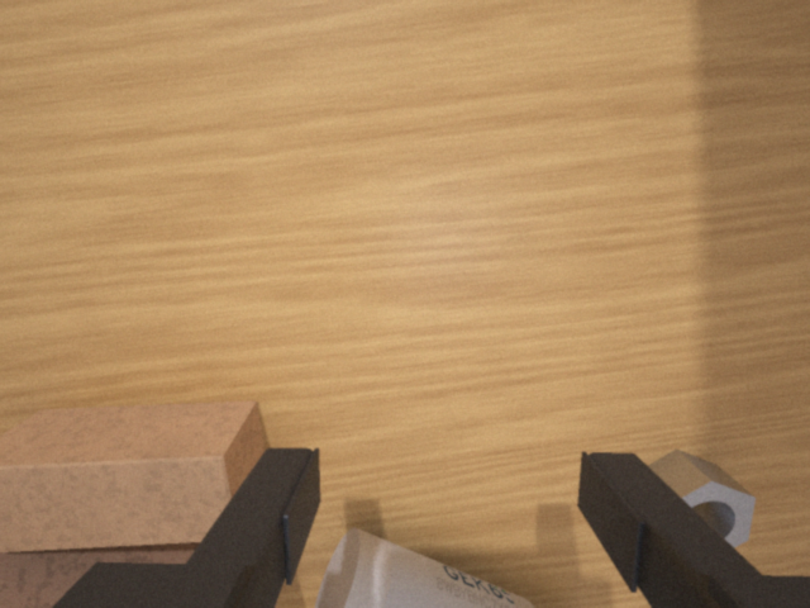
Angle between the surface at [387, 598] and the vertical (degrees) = 36
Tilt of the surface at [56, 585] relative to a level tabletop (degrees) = 90
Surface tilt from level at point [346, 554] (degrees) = 90
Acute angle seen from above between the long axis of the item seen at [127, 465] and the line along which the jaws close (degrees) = 2
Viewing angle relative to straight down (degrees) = 17
